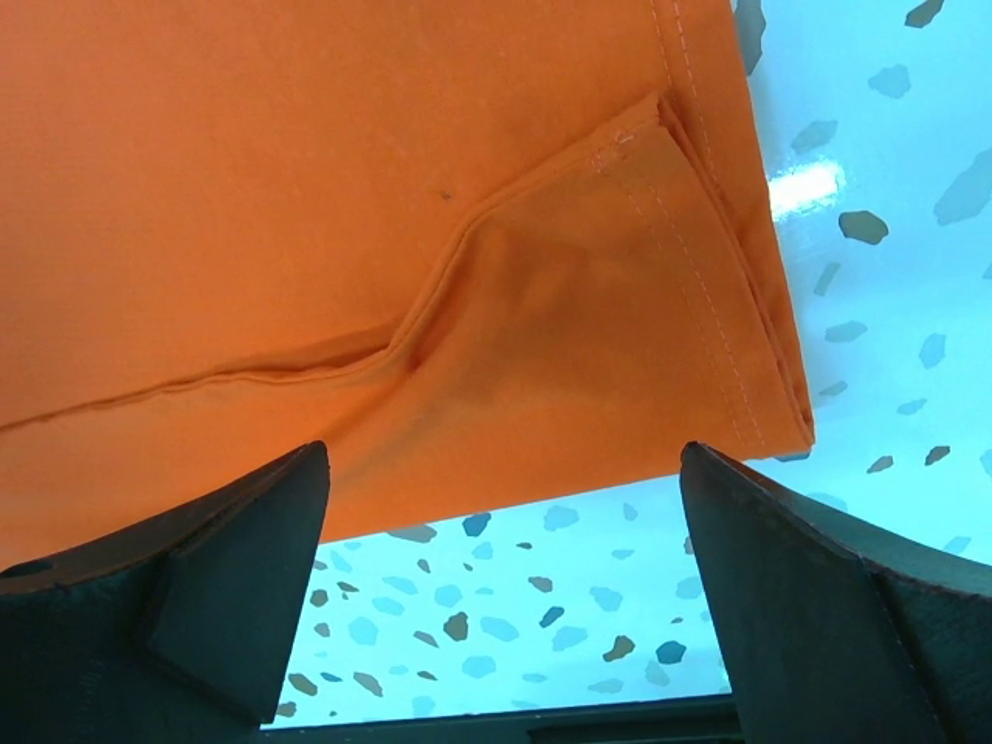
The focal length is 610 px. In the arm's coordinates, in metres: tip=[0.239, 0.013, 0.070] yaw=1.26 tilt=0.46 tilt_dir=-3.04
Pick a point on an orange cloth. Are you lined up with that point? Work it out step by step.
Orange cloth: pixel (453, 241)
Spot straight below the gripper: (538, 358)
Gap right in the image: about -0.027 m
Gap up in the image: about 0.038 m
Image right, in the arm's axes = (cos(yaw), sin(yaw)) = (cos(1.26), sin(1.26)) = (0.306, 0.952)
Image up, in the arm's axes = (-sin(yaw), cos(yaw)) = (-0.952, 0.306)
Move = gap right * image right + gap up * image up = -0.027 * (0.306, 0.952) + 0.038 * (-0.952, 0.306) = (-0.044, -0.014) m
New position = tip + move = (0.239, 0.013) + (-0.044, -0.014) = (0.195, -0.001) m
Distance to move = sqrt((-0.044)^2 + (-0.014)^2) = 0.046 m
Lined up (within 0.02 m)? 0.046 >= 0.02, so no
